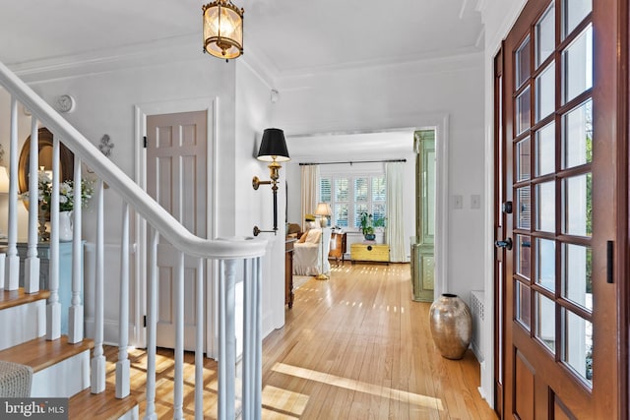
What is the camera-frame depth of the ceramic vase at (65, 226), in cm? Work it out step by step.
Edges: (65, 211), (65, 241)
Actual span across the view ≈ 24.6 cm
Span in the image = 241 - 211 = 30 px
Focal length ≈ 330 px
Distance from the camera = focal length · actual span / span in the image = 330 · 24.6 / 30 = 270.6 cm
